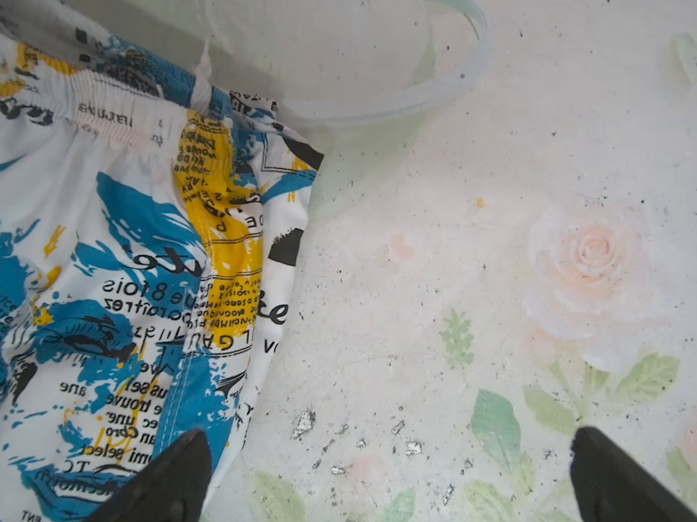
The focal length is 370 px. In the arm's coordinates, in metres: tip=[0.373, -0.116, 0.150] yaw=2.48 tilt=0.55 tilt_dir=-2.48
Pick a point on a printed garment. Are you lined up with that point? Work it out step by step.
Printed garment: pixel (91, 219)
Where the gripper would land: (355, 344)
Gap right in the picture ≈ -0.124 m
Gap up in the picture ≈ 0.065 m
Picture right, in the arm's axes = (cos(yaw), sin(yaw)) = (cos(2.48), sin(2.48)) = (-0.789, 0.614)
Picture up, in the arm's axes = (-sin(yaw), cos(yaw)) = (-0.614, -0.789)
Move = gap right × picture right + gap up × picture up = -0.124 × (-0.789, 0.614) + 0.065 × (-0.614, -0.789) = (0.058, -0.127) m
Target = tip + move = (0.373, -0.116) + (0.058, -0.127) = (0.431, -0.243) m
Distance to move = √(0.058² + (-0.127)²) = 0.140 m
Lined up (within 0.02 m)? 0.140 ≥ 0.02, so no
